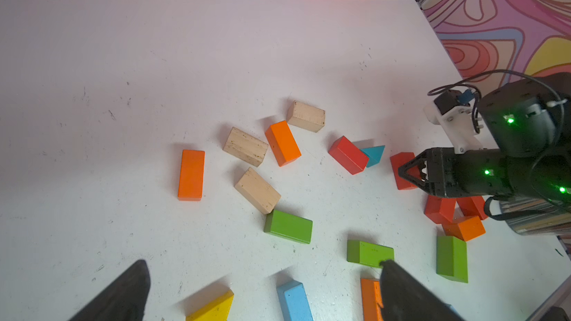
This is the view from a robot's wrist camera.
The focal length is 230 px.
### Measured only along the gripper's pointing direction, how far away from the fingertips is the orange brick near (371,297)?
roughly 13.6 centimeters

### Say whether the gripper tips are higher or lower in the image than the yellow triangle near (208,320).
higher

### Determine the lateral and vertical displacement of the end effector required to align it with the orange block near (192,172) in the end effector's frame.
9.0 centimeters left, 8.2 centimeters down

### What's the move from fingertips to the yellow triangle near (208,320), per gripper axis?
5.9 centimeters left, 19.4 centimeters down, 8.4 centimeters forward

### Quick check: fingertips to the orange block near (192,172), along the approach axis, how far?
roughly 19.1 centimeters

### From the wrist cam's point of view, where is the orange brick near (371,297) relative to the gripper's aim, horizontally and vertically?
15.5 centimeters right, 24.1 centimeters down

